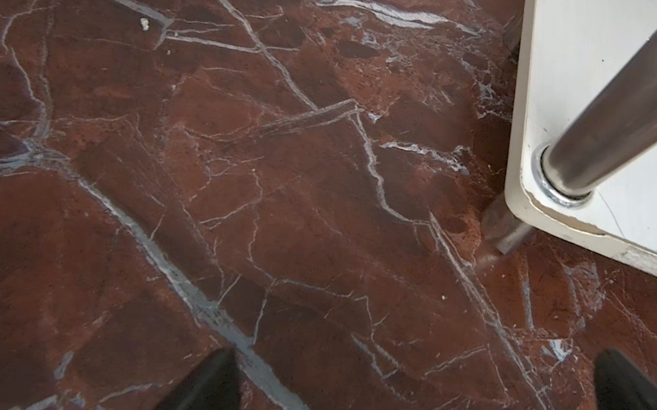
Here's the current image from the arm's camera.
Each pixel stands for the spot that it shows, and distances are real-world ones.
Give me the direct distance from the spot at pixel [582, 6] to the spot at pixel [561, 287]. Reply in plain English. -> Close to 16.3 cm.
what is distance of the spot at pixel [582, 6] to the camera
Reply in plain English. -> 22.3 cm from the camera.
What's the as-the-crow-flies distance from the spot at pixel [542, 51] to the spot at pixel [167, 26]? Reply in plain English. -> About 21.4 cm.
